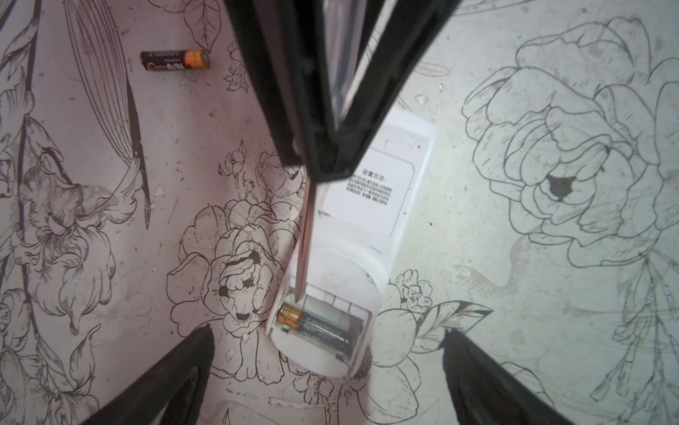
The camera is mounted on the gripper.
How far away from the viewer does the surface at (294, 317) sit?
Options: 13.8 cm | 1.9 cm | 3.6 cm | 7.1 cm
-> 13.8 cm
distance camera the surface at (509, 186)
Options: 14.4 cm | 30.5 cm | 44.3 cm | 20.9 cm
-> 14.4 cm
Say whether the surface at (224, 327) is located less than 9.1 cm from the camera that shot this.
Options: No | Yes
-> No
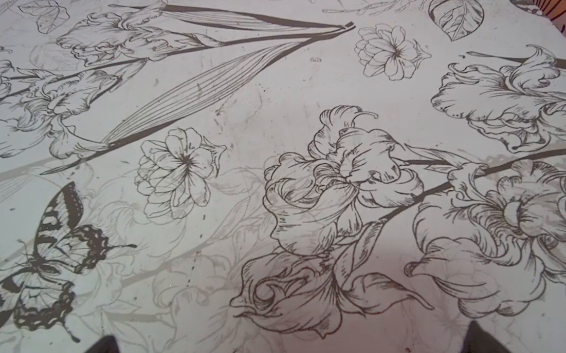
How far away from the viewer does the surface at (65, 4) sit?
Options: 33.2 cm | 20.8 cm
-> 33.2 cm
distance camera the surface at (327, 318)
Options: 32.9 cm | 16.5 cm | 8.2 cm
-> 16.5 cm
Say whether the surface at (504, 72) is located less than 14 cm from the camera that shot this.
Options: Yes | No
-> No
